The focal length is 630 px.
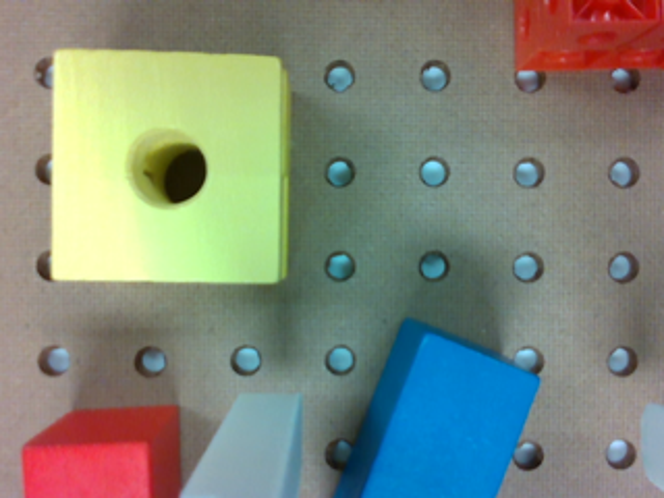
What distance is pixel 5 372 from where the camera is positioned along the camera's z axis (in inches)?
6.71

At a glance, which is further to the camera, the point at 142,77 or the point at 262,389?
the point at 262,389

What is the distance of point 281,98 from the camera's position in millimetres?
141

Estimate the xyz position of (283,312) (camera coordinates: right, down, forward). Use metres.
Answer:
(-0.013, 0.017, 0.171)

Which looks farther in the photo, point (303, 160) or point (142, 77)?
point (303, 160)

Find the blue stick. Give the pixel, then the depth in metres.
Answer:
(434, 413), 0.142 metres

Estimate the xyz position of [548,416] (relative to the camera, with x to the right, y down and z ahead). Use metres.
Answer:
(0.058, 0.045, 0.173)

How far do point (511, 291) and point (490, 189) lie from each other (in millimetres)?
28

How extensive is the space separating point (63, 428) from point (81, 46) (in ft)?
0.320

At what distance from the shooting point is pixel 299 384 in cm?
17.2

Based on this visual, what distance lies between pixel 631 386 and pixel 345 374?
0.077 meters

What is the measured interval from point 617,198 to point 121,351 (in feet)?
0.455

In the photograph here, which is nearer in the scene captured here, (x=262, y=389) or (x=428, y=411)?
(x=428, y=411)

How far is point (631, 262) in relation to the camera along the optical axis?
0.173 meters

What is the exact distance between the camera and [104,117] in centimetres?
13.8

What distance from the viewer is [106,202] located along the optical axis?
0.139 m

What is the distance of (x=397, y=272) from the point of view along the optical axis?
0.562 feet

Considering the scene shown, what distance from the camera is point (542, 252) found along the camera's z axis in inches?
6.76
